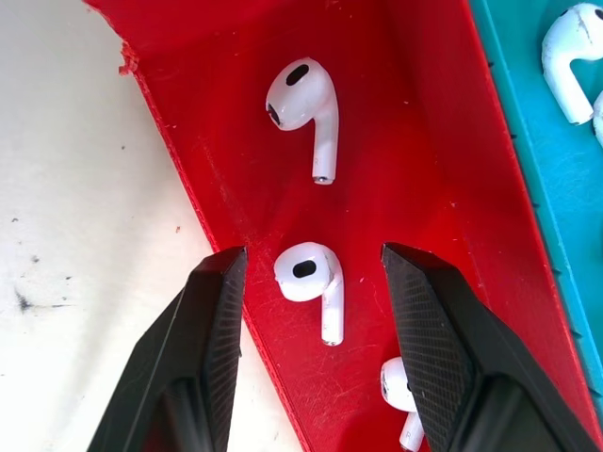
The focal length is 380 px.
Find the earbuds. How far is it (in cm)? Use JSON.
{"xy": [312, 277], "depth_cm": 10.7}
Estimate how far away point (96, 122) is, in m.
0.116
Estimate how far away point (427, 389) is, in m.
0.074
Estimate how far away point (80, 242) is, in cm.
12.1
